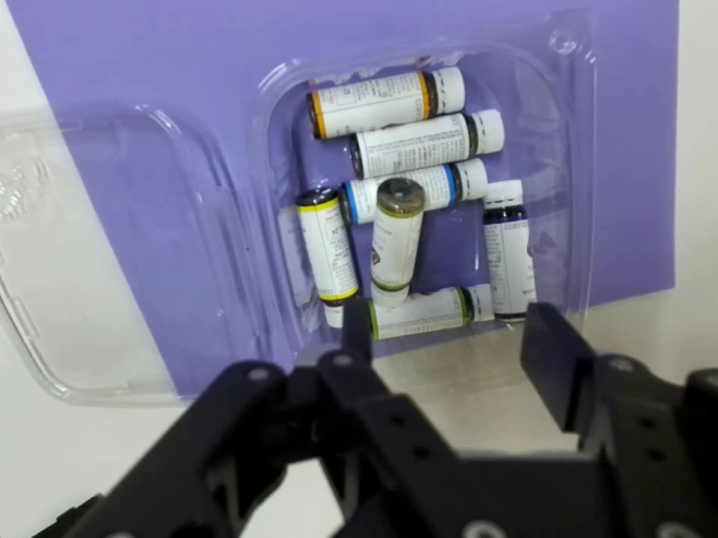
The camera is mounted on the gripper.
To get to the container at (x=136, y=245), does the small bottle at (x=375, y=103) need to travel up or down in the frame? -> Down
If you use the container at (x=136, y=245) as a reference, is the small bottle on the left or the right in the photo? -> Right
Does the small bottle measure less than 1.8 inches in width? -> Yes
